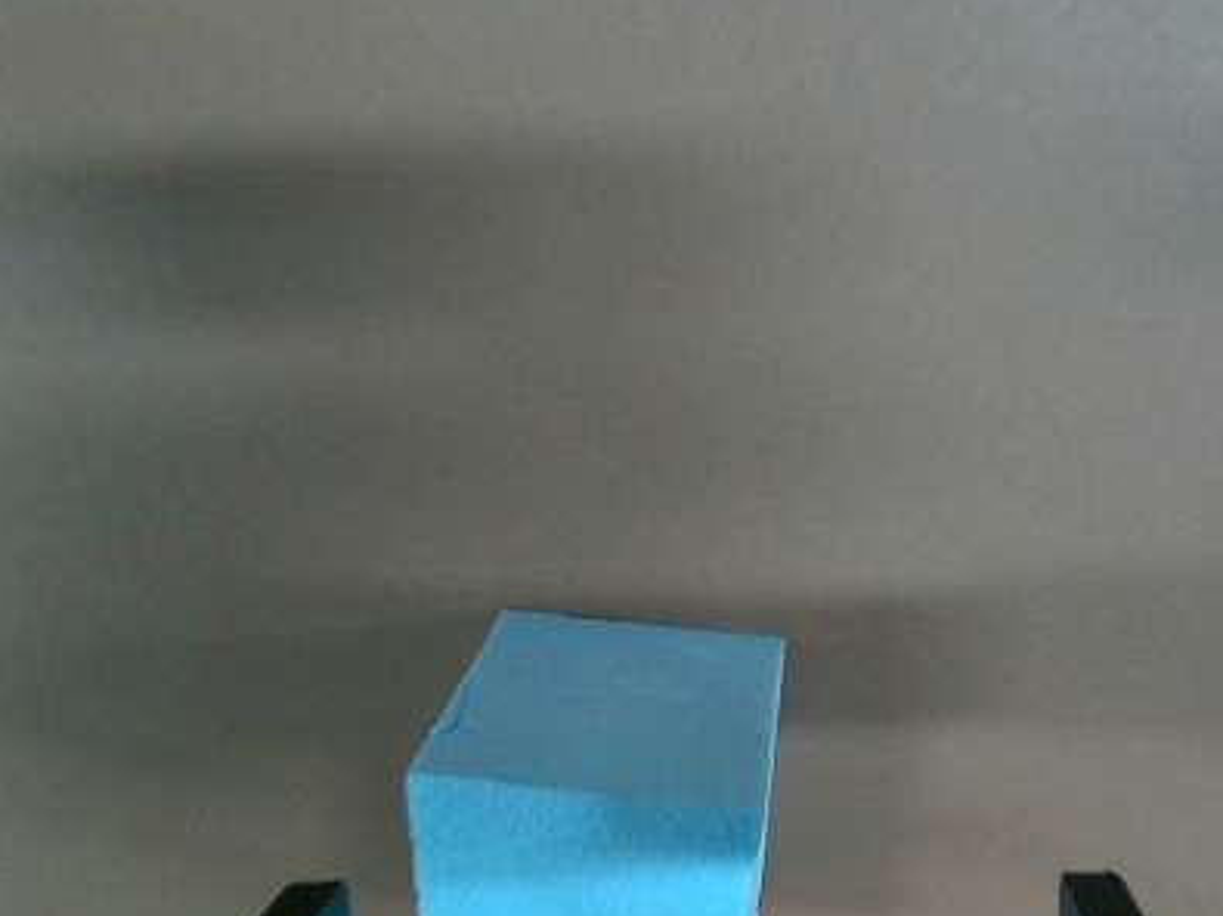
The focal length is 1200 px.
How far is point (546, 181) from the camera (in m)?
0.220
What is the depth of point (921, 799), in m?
0.259
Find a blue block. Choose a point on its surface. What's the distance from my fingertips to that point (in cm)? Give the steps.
Where the fingertips would meet: at (708, 902), depth ≈ 16.4 cm
Blue block: at (589, 784), depth ≈ 18.9 cm
Ahead = object depth − fingertip depth = 18.9 − 16.4 = 2.5 cm
Right of the fingertips ≈ -2.0 cm
Down from the fingertips ≈ -0.9 cm
Straight-line distance = √(ahead² + right² + down²) = √(2.5² + (-2.0)² + (-0.9)²) = 3.3 cm
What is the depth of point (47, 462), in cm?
24.1
